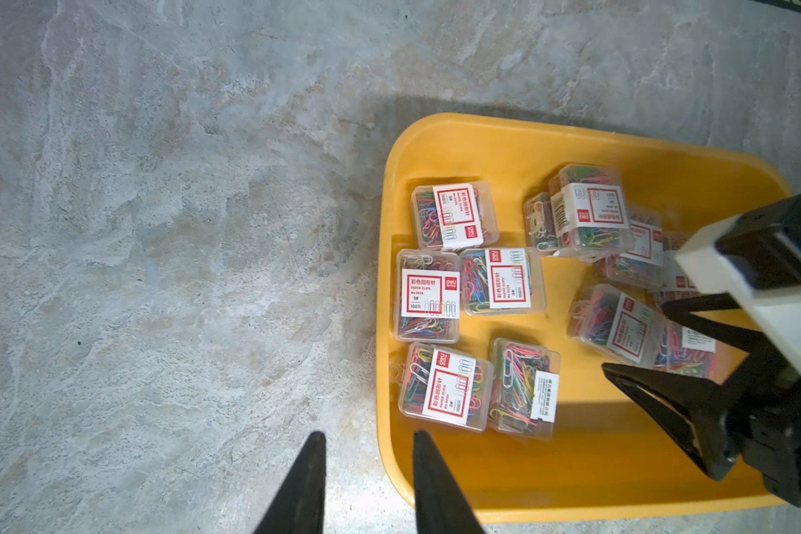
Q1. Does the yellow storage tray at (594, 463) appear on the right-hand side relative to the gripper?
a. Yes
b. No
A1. a

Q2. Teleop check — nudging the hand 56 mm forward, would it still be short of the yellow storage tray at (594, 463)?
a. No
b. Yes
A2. b

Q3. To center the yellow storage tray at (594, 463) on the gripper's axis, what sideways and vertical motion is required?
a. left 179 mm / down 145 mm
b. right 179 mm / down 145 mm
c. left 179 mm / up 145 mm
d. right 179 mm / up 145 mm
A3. b

